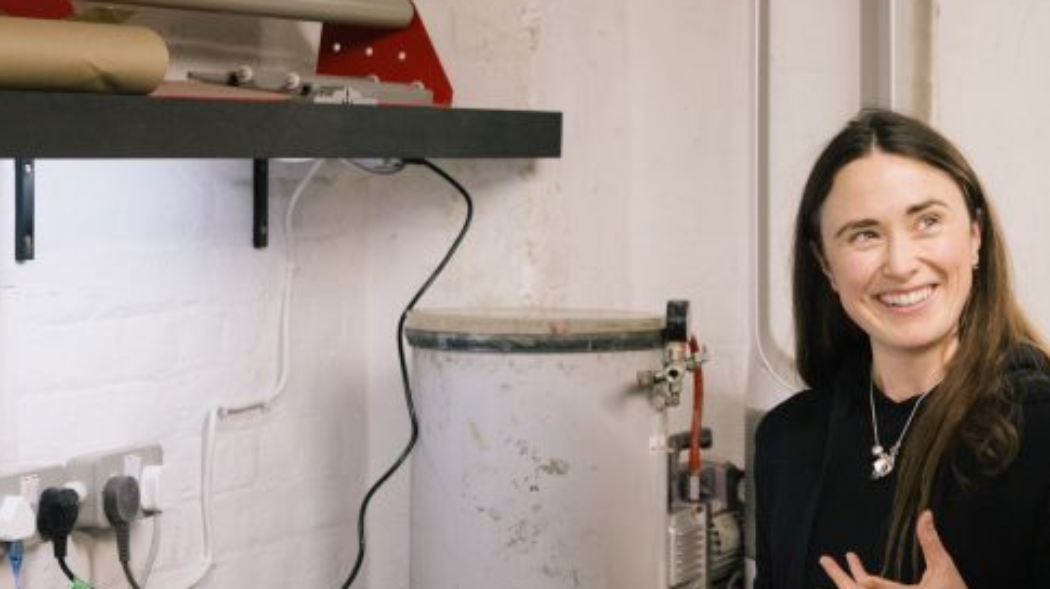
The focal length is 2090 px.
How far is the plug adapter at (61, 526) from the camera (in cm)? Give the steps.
Endpoints: (74, 488), (54, 556)
True size: about 8.6 cm
Apparent size = sqrt((74 - 54)^2 + (556 - 488)^2) = 71 px
Distance from the camera = focal length * true size / apparent size = 2090 * 8.6 / 71 = 253.2 cm
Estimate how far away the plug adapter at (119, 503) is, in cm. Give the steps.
Endpoints: (122, 474), (122, 532)
True size: about 7.3 cm
Apparent size = 532 - 474 = 58 px
Distance from the camera = focal length * true size / apparent size = 2090 * 7.3 / 58 = 263.1 cm
